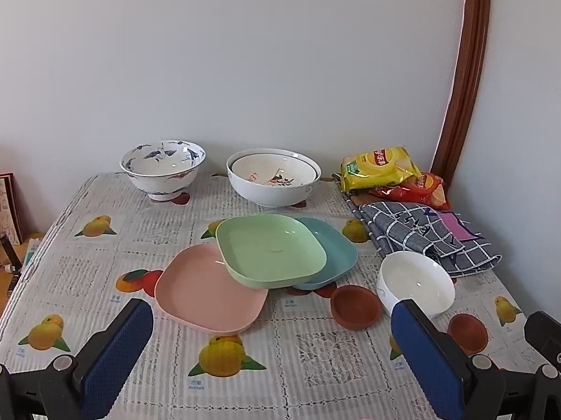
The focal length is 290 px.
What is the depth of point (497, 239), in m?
0.570
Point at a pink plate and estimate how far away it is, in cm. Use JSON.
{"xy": [196, 290], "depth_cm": 37.4}
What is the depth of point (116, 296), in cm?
34.9
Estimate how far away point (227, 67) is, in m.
0.562
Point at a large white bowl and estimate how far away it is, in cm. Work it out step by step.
Pixel: (271, 160)
Edge pixels: (228, 177), (319, 177)
Size in pixels = 319 - 228 = 91 px
Physical size ≈ 18.8 cm
Distance = focal length × physical size / size in pixels = 290 × 18.8 / 91 = 59.9 cm
